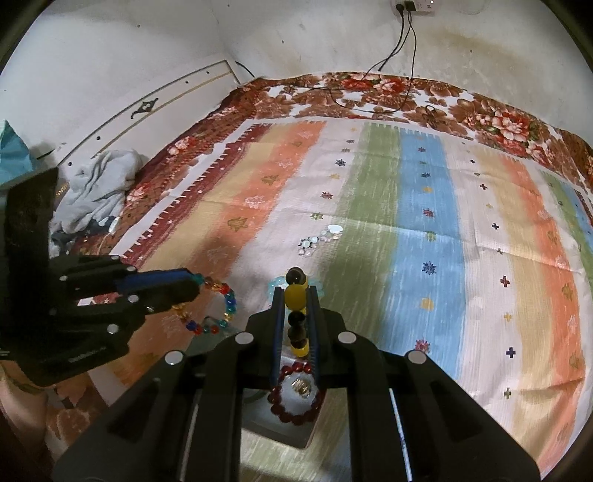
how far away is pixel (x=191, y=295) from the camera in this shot 147 mm
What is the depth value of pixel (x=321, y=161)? 498 mm
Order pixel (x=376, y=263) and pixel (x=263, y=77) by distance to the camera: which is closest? pixel (x=376, y=263)
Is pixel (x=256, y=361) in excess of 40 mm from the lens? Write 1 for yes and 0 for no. 1
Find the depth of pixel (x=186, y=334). 270 mm
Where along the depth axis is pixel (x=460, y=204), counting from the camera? 349 mm
